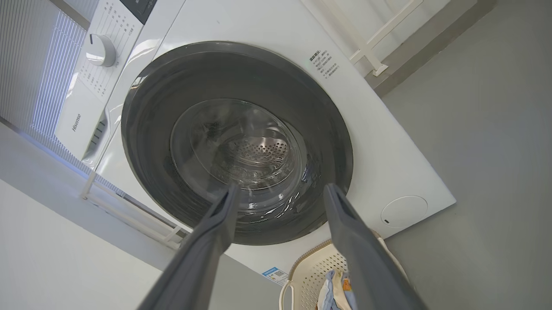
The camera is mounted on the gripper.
[INFO] the control dial seen at column 101, row 50 depth: 35.6 cm.
[INFO] point column 435, row 188 or point column 450, row 66 nearer camera: Point column 435, row 188.
[INFO] the control dial seen at column 101, row 50 / point column 466, row 261 distance: 79.6 cm.
[INFO] point column 468, row 258 / point column 313, row 198 distance: 33.6 cm.
